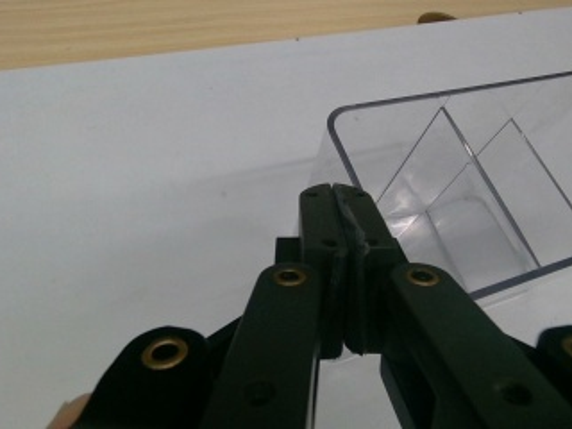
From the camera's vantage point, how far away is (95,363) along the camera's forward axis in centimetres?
16.7

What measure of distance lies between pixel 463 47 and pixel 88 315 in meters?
0.305

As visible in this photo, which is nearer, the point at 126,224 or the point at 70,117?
the point at 126,224

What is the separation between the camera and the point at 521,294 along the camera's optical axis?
20.3 centimetres

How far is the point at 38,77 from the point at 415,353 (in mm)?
258

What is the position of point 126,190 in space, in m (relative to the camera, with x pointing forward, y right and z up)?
(0.205, -0.083, 0.013)

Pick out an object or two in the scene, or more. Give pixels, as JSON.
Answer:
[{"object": "clear organizer", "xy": [499, 179]}]

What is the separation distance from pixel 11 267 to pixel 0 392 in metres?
0.053

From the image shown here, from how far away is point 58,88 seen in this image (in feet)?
0.756

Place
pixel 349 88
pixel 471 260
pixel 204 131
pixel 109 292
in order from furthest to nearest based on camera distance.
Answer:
pixel 349 88 > pixel 204 131 > pixel 471 260 > pixel 109 292

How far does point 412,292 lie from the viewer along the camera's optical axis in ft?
0.231

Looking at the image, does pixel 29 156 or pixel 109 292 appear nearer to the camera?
pixel 109 292

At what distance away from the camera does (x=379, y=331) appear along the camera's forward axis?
8.2 cm

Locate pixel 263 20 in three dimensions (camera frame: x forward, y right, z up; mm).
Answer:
(308, -17, 154)

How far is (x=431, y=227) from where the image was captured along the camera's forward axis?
0.214 meters

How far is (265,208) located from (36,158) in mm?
122

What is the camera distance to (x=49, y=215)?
0.638ft

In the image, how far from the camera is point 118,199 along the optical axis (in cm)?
20.3
